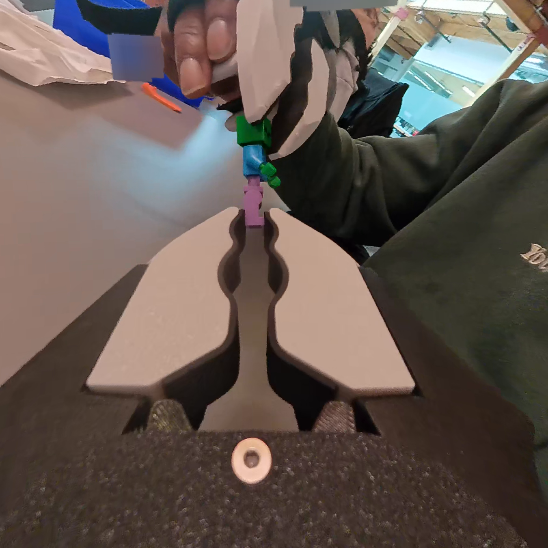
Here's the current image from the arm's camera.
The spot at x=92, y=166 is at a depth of 30.0cm.
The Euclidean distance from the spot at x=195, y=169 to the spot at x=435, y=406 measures 41.0cm.
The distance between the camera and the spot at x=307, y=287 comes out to 8.9cm.
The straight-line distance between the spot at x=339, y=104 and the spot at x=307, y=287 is 104.3cm.
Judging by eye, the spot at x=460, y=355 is 28.6cm from the camera.
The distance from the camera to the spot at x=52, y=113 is 32.3cm.
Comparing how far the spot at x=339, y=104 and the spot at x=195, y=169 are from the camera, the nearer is the spot at x=195, y=169.
